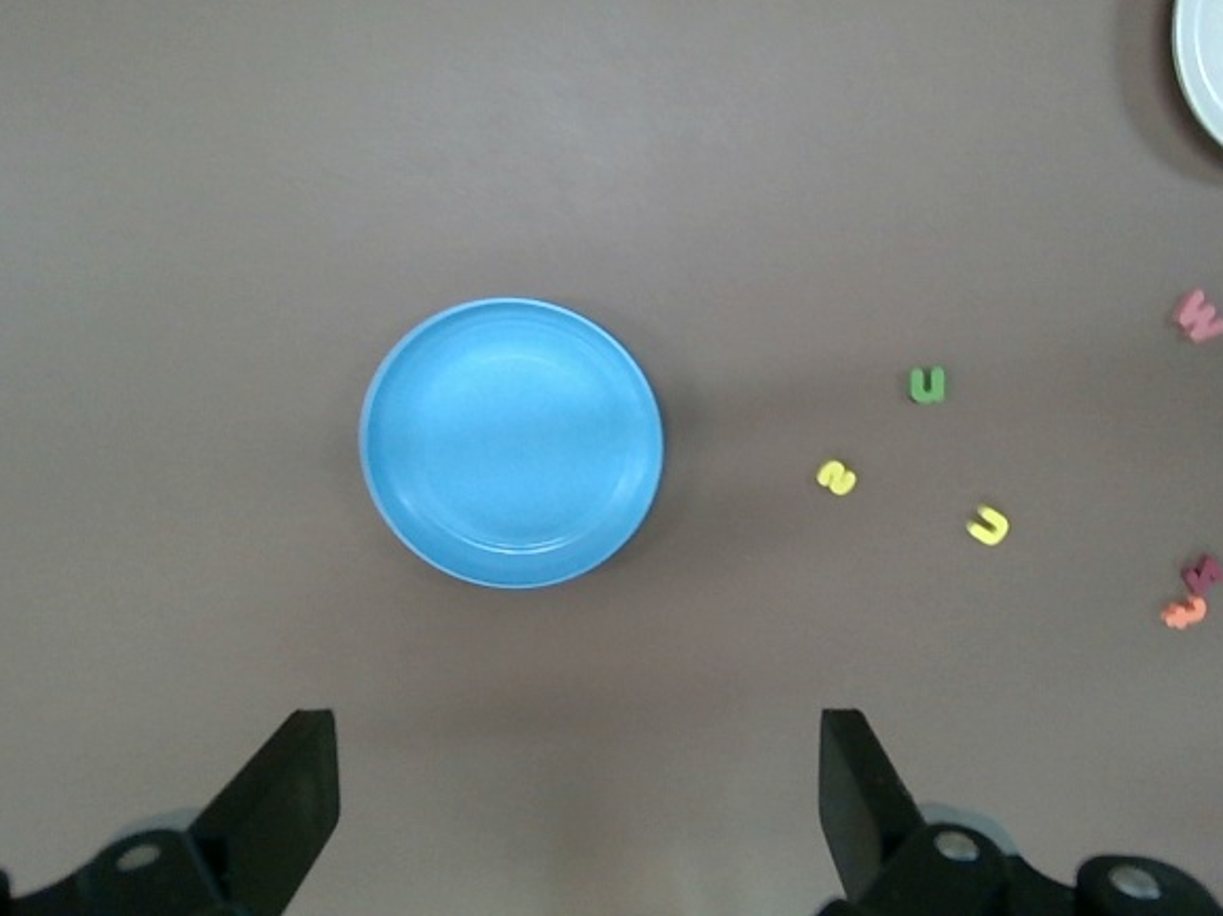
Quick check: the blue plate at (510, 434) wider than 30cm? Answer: Nope
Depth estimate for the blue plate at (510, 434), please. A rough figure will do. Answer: About 22in from the camera.
